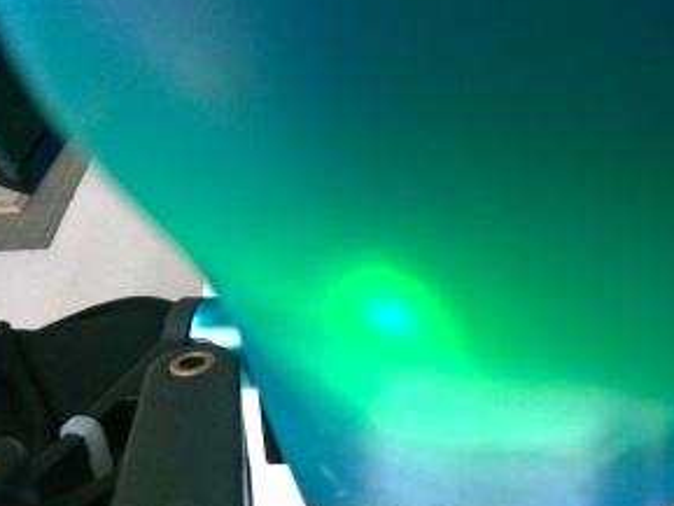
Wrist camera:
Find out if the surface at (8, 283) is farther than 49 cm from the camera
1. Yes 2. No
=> 1. Yes
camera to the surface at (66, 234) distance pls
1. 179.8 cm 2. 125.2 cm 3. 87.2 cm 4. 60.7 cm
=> 2. 125.2 cm
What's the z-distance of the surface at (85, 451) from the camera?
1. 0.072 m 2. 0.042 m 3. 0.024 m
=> 1. 0.072 m
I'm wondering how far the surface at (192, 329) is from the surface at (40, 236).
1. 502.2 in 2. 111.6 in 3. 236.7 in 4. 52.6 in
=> 4. 52.6 in
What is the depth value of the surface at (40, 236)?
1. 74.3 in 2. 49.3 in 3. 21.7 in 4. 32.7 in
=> 2. 49.3 in
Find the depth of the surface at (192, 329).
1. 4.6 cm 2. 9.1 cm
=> 2. 9.1 cm
